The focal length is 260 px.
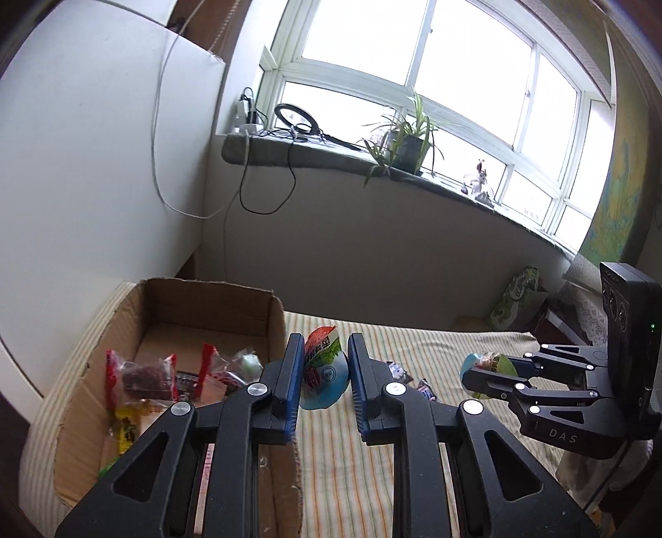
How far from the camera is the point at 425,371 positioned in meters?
0.312

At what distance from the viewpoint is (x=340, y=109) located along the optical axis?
1174 mm

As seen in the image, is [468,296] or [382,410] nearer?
[382,410]

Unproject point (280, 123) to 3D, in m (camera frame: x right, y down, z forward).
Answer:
(-0.240, -0.803, 1.165)

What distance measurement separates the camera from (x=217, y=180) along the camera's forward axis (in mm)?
599

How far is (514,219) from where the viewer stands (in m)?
0.733

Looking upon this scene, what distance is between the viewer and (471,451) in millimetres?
48

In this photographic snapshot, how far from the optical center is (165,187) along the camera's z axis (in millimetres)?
400

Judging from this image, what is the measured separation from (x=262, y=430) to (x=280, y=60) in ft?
4.873

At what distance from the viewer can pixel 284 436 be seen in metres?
0.067

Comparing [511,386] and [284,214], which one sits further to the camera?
[284,214]

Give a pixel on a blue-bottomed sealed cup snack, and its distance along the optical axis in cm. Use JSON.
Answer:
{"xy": [323, 377], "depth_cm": 10.0}

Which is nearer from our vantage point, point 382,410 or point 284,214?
point 382,410

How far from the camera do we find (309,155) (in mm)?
594

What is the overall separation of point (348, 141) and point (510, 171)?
46.21 inches

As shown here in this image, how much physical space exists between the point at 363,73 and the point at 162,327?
144.2 centimetres

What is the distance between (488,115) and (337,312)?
5.201ft

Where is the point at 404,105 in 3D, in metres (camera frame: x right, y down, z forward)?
(0.440, -0.946, 1.141)
